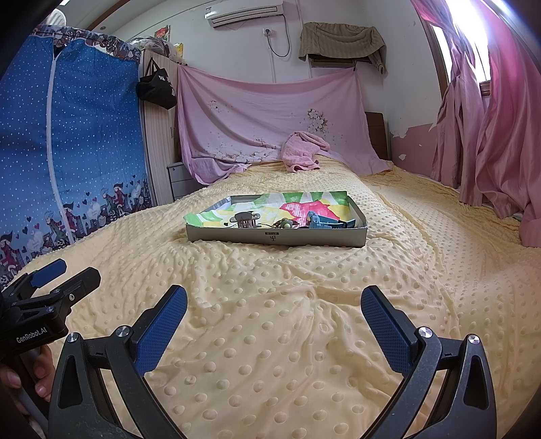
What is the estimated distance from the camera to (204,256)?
32.4cm

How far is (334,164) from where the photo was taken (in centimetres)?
129.0

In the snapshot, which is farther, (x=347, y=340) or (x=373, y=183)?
(x=373, y=183)

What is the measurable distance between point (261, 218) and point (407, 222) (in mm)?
448

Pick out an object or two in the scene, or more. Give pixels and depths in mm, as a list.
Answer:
- shallow gray tray [275,237]: 355 mm
- blue hair clip [324,223]: 362 mm

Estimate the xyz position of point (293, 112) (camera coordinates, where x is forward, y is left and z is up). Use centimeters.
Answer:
(161.8, -19.1, 100.9)

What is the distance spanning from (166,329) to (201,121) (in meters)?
1.85

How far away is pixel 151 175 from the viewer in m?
1.34

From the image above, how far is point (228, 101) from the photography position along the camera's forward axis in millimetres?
1595

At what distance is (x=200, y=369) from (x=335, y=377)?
116mm

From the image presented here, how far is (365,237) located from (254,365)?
0.27m

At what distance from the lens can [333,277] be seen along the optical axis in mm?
255

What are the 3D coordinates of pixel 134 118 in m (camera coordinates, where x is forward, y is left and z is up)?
(1.011, 0.909, 0.724)

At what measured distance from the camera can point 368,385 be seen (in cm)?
12.1

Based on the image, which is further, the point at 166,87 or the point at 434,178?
the point at 166,87

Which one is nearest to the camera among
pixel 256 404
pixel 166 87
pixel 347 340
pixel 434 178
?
pixel 256 404

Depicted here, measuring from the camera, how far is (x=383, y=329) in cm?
7.5

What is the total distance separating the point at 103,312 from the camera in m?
0.20
